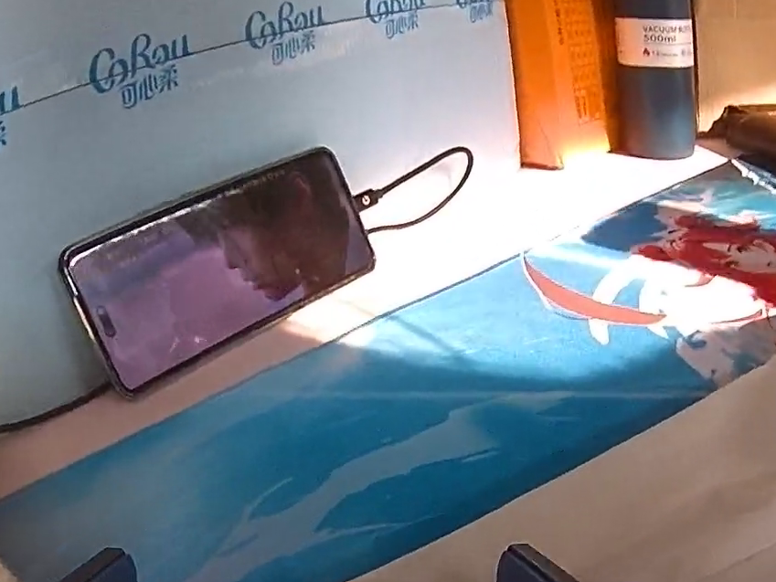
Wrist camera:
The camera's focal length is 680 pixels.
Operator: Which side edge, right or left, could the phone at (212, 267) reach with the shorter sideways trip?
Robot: Left
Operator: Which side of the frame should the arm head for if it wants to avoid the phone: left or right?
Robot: Right
